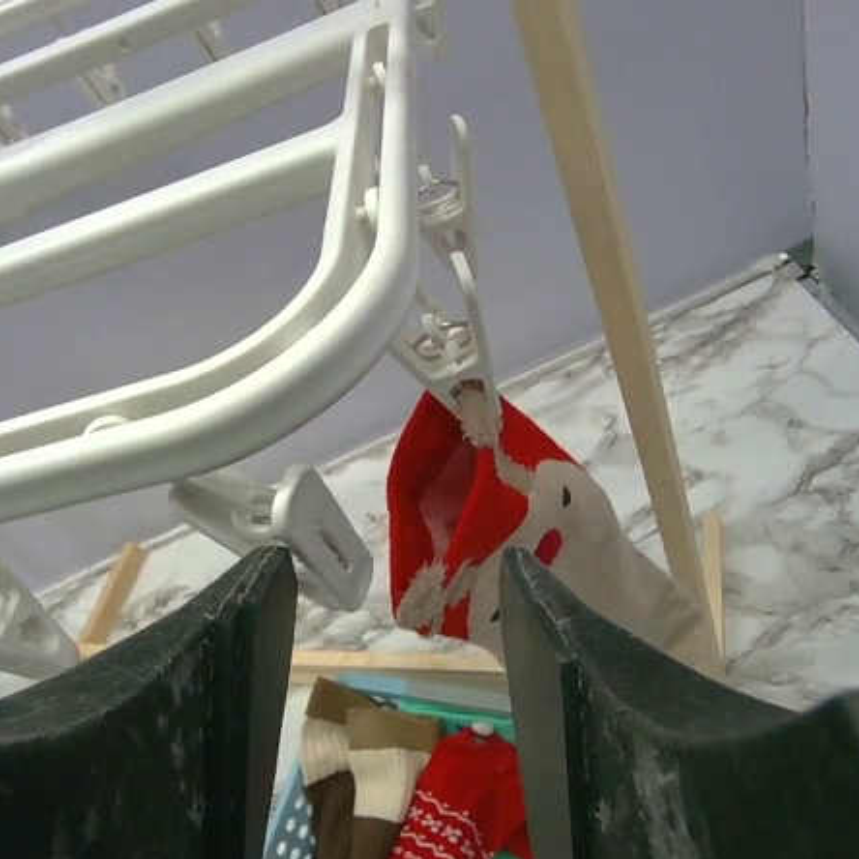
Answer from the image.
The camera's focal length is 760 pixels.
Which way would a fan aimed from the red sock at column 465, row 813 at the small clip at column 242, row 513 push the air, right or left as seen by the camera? Left.
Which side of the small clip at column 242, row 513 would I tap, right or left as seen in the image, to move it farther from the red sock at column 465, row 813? Right.
